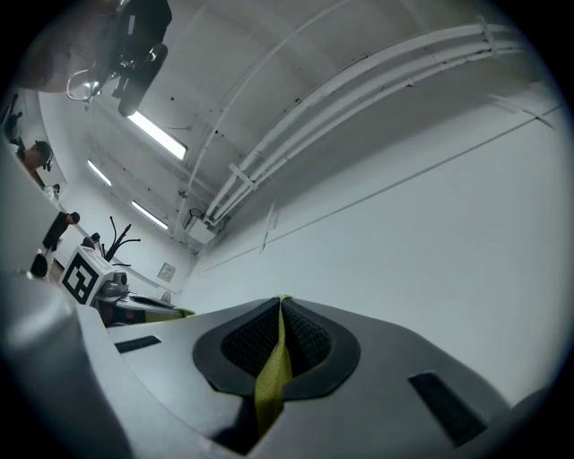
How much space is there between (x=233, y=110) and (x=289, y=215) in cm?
183.7

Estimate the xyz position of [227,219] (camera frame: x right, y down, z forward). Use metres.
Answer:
(-1.405, -0.248, 3.017)

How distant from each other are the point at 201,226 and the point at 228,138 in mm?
1762

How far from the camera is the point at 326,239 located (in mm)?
768

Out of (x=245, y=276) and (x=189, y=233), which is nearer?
(x=245, y=276)

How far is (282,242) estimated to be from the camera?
106.7 cm

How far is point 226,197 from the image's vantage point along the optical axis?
2428 millimetres

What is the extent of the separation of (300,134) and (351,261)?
1.026 m

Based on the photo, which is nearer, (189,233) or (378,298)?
(378,298)

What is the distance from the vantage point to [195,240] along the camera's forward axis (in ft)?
12.313

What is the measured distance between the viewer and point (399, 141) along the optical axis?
72.5 centimetres

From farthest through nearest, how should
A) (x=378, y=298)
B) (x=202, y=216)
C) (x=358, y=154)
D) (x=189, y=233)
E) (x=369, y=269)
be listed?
(x=189, y=233)
(x=202, y=216)
(x=358, y=154)
(x=369, y=269)
(x=378, y=298)

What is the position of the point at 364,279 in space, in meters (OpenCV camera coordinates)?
(0.311, 0.200, 0.488)

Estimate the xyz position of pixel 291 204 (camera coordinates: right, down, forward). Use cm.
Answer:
(4.4, -24.6, 132.1)

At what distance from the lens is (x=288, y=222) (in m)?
1.178

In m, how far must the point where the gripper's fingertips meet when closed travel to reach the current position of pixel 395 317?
0.485

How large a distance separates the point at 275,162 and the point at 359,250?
1097 millimetres

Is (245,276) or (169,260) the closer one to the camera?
(245,276)

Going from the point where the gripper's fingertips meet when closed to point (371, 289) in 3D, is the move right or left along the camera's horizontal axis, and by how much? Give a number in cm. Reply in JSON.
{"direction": "right", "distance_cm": 32.8}

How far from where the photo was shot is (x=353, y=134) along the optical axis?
126.8 cm

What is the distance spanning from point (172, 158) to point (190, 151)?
0.452 metres

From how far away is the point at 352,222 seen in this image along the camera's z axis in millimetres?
696

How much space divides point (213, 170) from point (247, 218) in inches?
47.88

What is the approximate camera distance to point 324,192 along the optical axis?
1.050 m

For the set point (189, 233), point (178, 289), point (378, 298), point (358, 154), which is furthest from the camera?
point (178, 289)

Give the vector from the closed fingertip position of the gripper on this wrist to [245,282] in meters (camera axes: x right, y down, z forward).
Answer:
(-0.367, 0.419, 1.026)

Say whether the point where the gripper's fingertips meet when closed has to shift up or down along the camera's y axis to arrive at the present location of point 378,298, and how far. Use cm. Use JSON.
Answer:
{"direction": "down", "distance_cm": 19.8}
